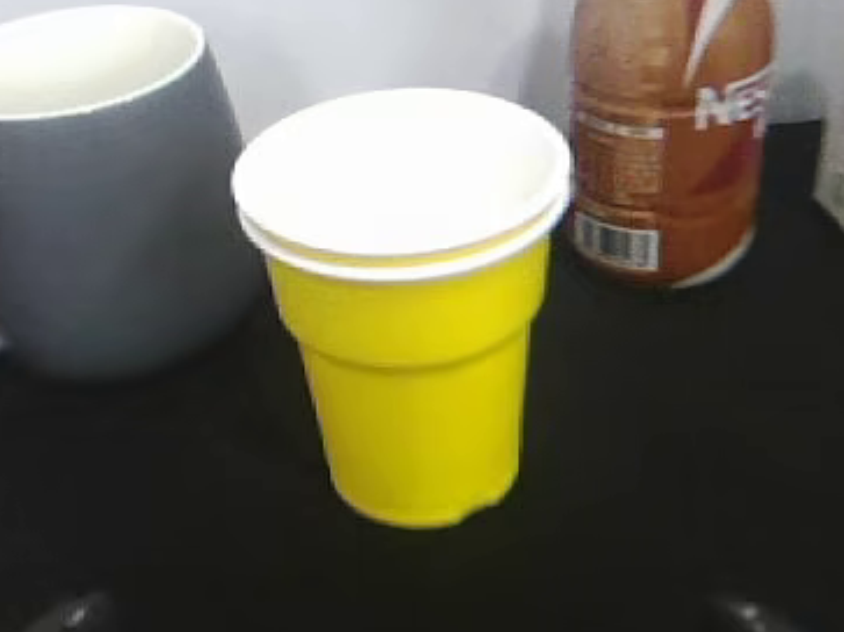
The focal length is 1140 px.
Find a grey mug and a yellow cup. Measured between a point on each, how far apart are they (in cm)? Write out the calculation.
Grey mug: at (75, 184), depth ~ 28.5 cm
Yellow cup: at (419, 324), depth ~ 22.7 cm
Offset in the image plane ~ 9.1 cm
Depth offset = 28.5 - 22.7 = 5.8 cm
Distance = sqrt(offset in the image plane**2 + depth offset**2) = sqrt(9.1**2 + 5.8**2) = 10.8 cm
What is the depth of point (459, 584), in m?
0.250
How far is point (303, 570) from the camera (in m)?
0.257
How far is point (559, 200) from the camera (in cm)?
23.1
